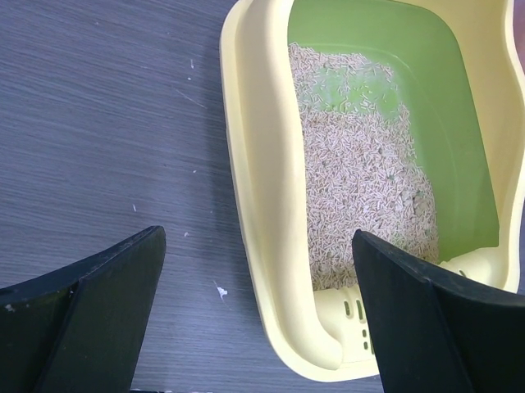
- How far are you from the litter box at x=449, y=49? Measure from the fingertips. A rough figure will do.
- 0.32m
